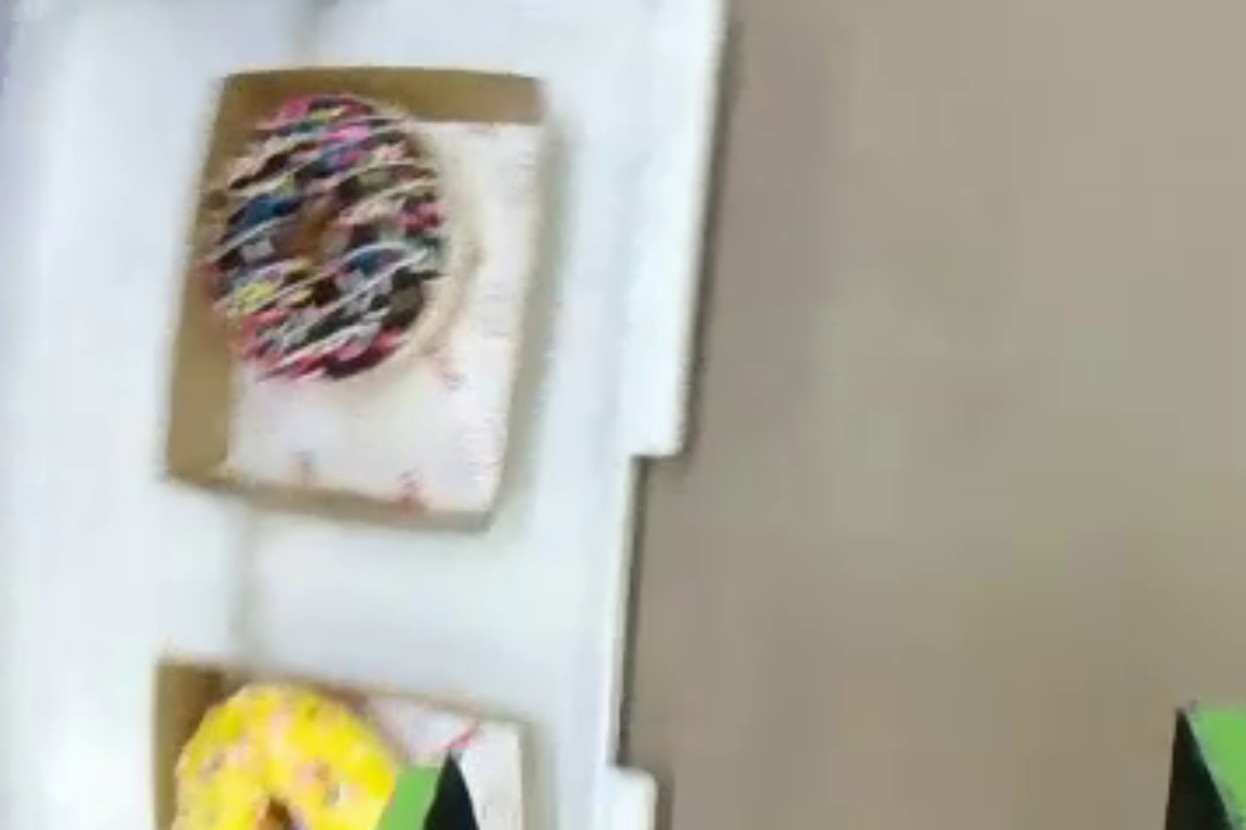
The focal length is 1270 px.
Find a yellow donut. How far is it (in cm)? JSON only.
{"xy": [285, 779], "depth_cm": 38.2}
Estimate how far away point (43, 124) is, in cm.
45.5
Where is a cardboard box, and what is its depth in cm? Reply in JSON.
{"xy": [404, 443], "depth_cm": 41.2}
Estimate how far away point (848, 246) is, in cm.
39.5
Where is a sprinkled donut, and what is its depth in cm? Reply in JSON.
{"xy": [323, 218], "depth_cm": 38.2}
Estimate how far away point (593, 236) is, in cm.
40.2
